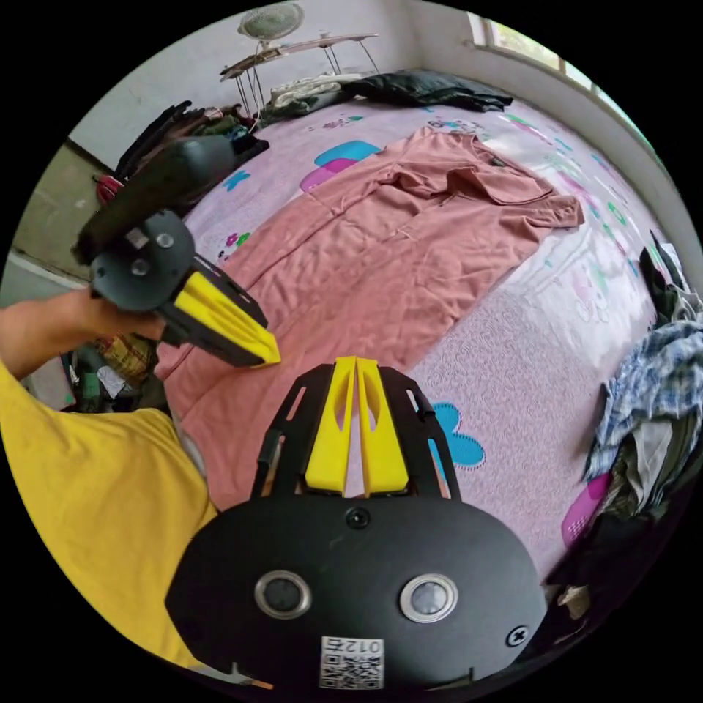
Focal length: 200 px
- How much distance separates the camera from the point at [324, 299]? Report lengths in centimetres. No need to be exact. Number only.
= 19
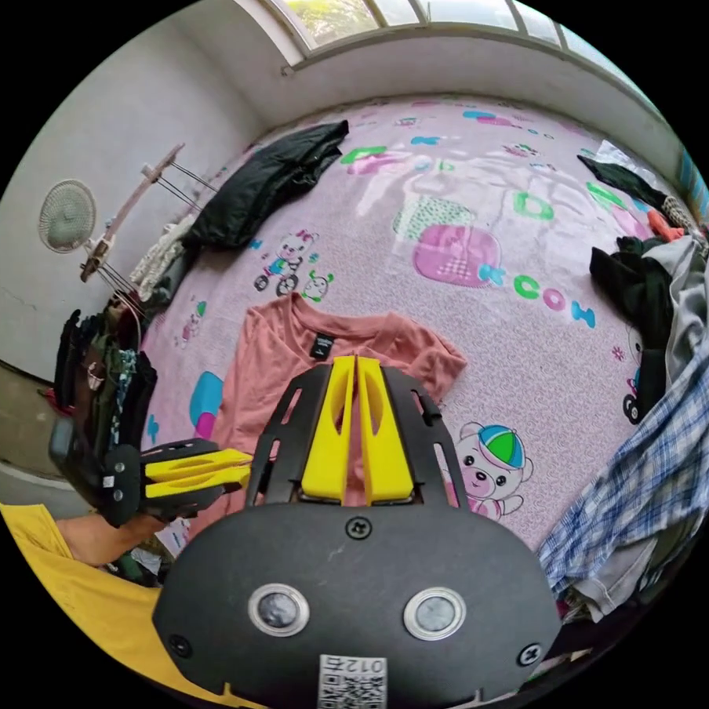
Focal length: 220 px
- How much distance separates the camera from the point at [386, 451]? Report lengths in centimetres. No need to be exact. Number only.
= 7
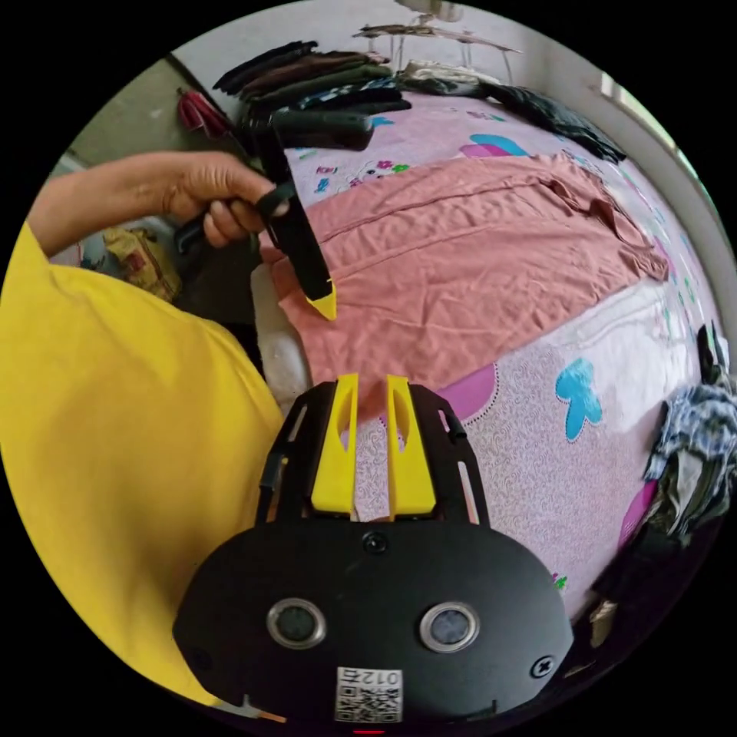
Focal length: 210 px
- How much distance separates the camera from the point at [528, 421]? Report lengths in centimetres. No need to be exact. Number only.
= 15
